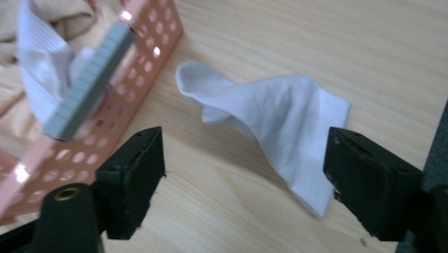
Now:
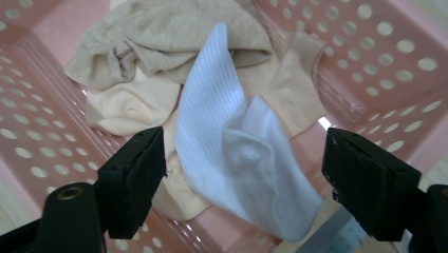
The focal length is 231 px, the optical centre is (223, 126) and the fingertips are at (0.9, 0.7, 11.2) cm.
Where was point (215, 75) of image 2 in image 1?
[35, 36]
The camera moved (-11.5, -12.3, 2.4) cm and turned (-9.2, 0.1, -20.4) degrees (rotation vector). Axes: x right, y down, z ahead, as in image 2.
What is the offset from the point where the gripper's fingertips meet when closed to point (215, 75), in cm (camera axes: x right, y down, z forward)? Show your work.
In image 1: (35, 36)
Lens distortion: small
With the camera's turn undone = (35, 36) rotated by (9.2, -0.1, 20.4) degrees = (69, -79)
Disparity in y = -79 - 75 = -154 px
Pixels from centre = -79 - 126 = -205 px
Depth = (focal length * move down - pixels from centre * move ahead) / disparity = (231 * (-12.3) - (-205) * 2.4) / (-154) = (-2841.3 - (-492)) / (-154) = -2349.3 / (-154) = 15.3 cm
Right of the camera = (x - centre x) * depth / focal length = (215 - 223) * 15.3 / 231 = -0.5 cm
Down from the camera = (y - centre y) * depth / focal length = (75 - 126) * 15.3 / 231 = -3.4 cm
From the fingertips = (right, down, depth) - fingertips = (-0.5, -3.4, 15.3) - (0.9, 0.7, 11.2) = (-1.4, -4.1, 4.1) cm
Would the fingertips close on that exact spot? no
